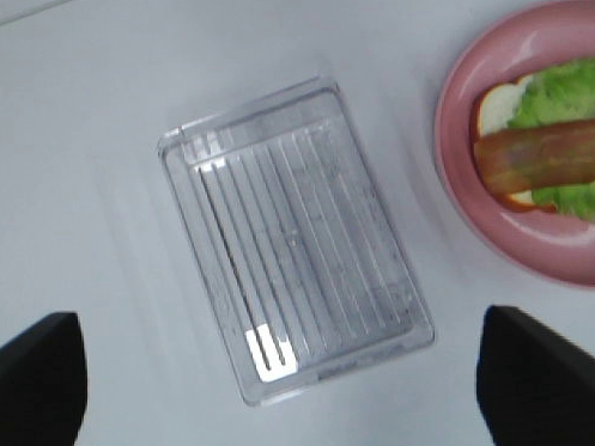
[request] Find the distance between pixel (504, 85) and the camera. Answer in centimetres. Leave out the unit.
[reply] 42.1
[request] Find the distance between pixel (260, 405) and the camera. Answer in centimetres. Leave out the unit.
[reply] 42.7
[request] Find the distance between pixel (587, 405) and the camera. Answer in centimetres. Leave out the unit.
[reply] 8.7
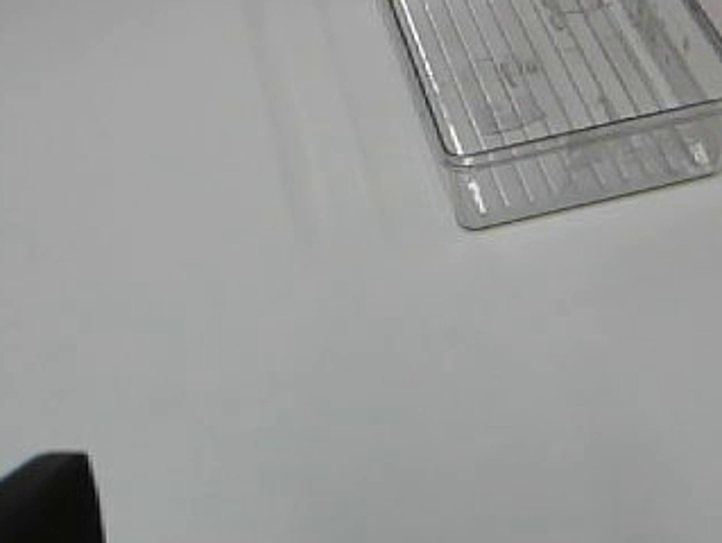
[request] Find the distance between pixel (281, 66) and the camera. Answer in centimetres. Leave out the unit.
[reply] 55.5
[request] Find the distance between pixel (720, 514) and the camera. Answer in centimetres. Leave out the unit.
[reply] 38.0
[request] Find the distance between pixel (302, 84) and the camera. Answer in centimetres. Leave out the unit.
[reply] 54.5
